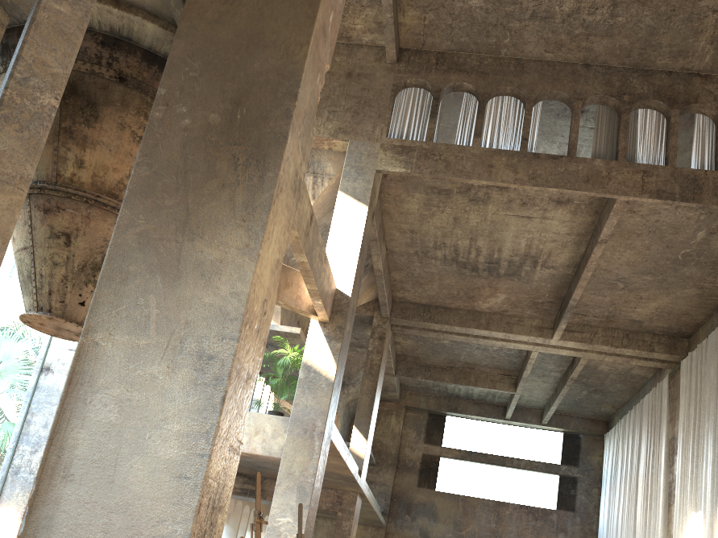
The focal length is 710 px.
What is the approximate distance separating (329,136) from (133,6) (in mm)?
6655

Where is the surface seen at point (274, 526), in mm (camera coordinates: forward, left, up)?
(10701, 1336, -4016)

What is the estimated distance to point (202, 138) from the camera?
5456 mm

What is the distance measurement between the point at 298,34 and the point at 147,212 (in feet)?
6.03

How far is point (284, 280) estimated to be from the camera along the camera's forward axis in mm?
11849

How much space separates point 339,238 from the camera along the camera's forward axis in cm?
1284

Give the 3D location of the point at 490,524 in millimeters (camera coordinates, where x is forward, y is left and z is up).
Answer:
(25995, -5040, -9757)

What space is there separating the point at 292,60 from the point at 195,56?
0.76 metres

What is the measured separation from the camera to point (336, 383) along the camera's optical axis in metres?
11.9

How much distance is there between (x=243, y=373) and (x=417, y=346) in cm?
1870

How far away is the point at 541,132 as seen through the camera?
19276 millimetres

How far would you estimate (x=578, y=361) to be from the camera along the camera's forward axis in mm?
20691

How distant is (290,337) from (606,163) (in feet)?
22.7

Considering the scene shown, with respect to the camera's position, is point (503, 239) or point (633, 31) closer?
point (633, 31)

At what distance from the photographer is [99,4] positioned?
7.29 meters

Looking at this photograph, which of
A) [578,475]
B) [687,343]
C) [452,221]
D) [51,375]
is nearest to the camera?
[51,375]

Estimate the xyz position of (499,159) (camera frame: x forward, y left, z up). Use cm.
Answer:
(1325, -256, 197)

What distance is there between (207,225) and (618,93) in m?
10.8

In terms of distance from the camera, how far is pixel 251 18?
5.91 m

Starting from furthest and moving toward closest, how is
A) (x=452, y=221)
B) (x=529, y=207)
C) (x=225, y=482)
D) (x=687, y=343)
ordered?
(x=687, y=343), (x=452, y=221), (x=529, y=207), (x=225, y=482)

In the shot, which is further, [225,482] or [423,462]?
[423,462]

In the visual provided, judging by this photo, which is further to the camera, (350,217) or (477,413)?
(477,413)

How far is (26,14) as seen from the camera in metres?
7.63
